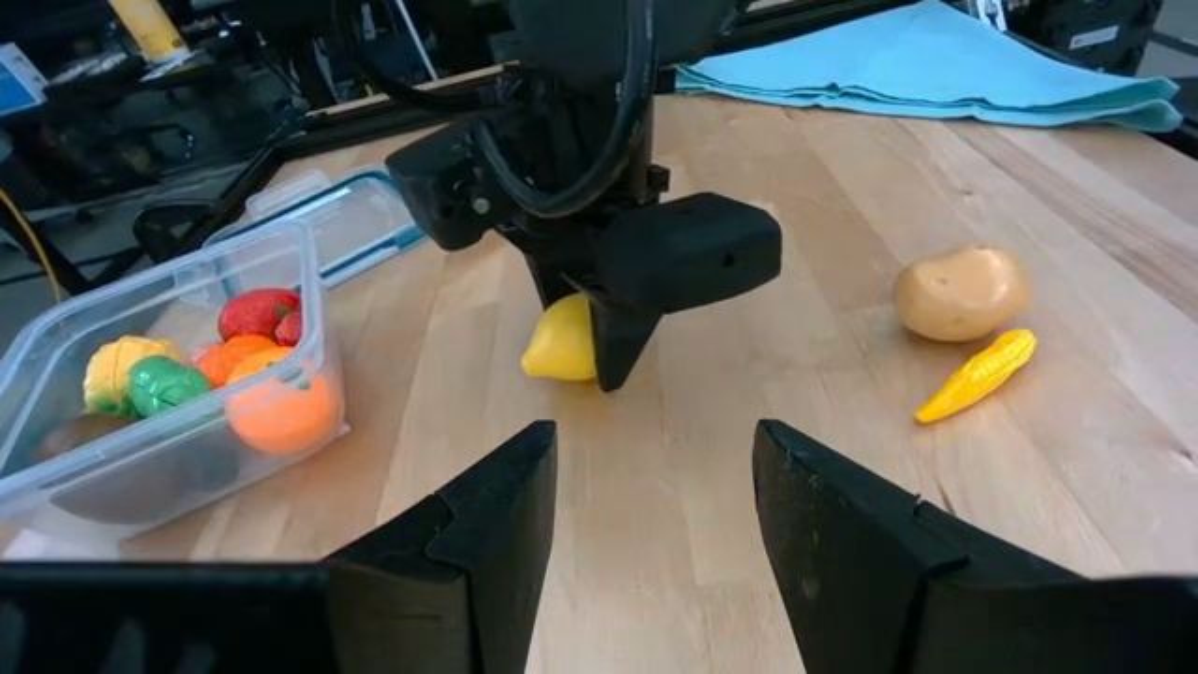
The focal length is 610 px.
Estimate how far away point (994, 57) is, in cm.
48.0
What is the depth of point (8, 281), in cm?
273.2
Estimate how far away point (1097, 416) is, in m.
0.238
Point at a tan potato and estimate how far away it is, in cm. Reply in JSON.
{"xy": [963, 291], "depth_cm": 26.5}
